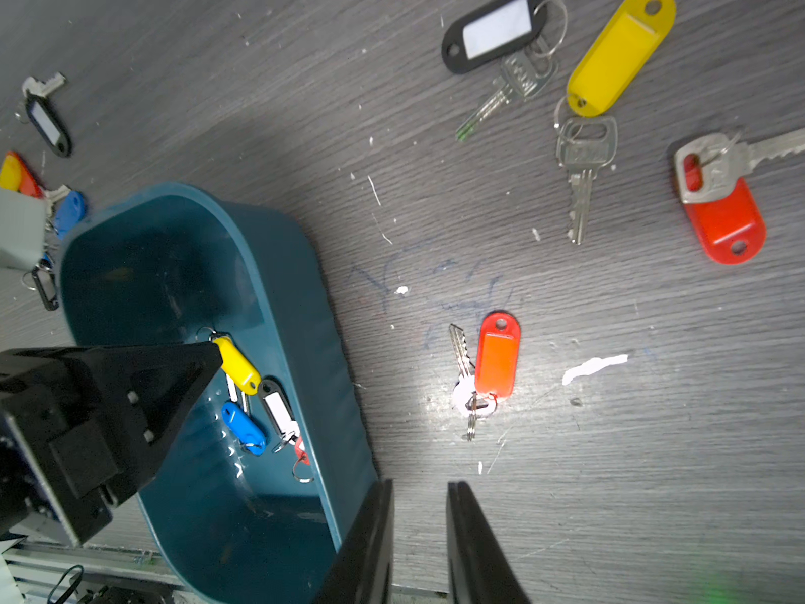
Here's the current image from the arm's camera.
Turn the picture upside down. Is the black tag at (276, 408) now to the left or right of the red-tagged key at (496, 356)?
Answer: Right
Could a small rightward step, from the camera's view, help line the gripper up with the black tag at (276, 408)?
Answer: No
